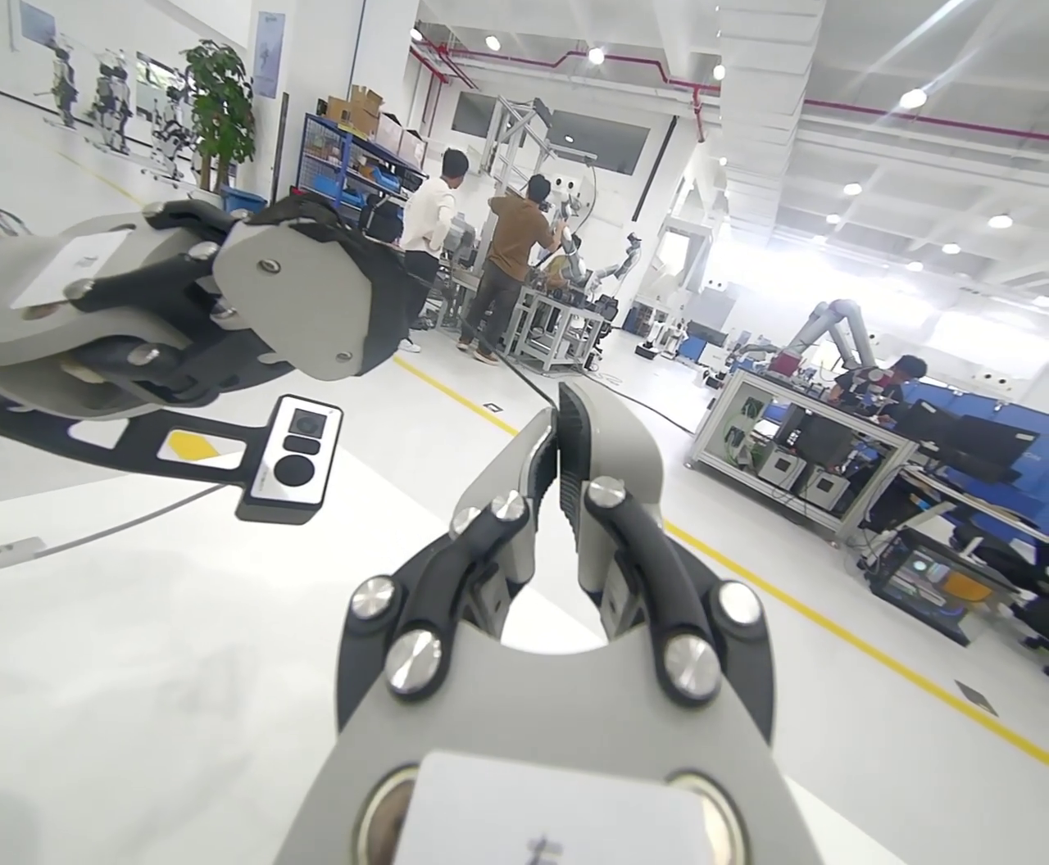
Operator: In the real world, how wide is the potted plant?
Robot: I'd put it at 56 centimetres.
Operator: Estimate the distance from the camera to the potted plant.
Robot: Close to 362 centimetres.
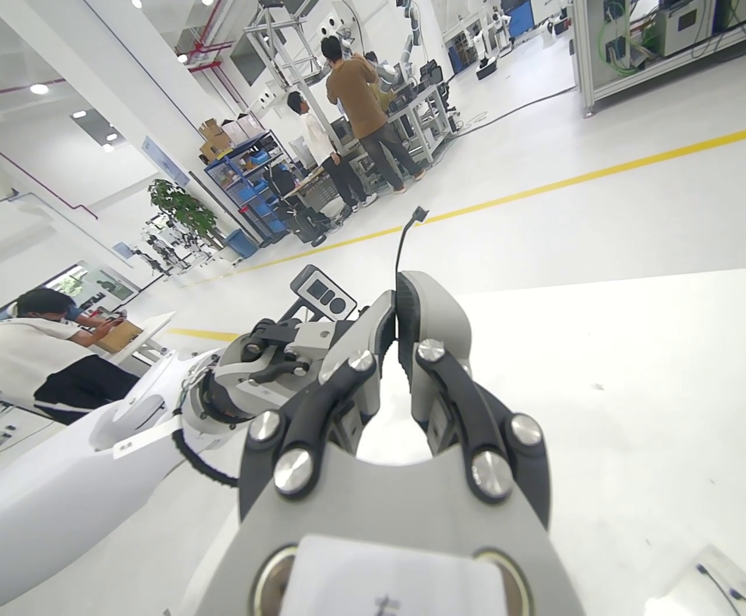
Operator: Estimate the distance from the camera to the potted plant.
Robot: Close to 432 centimetres.
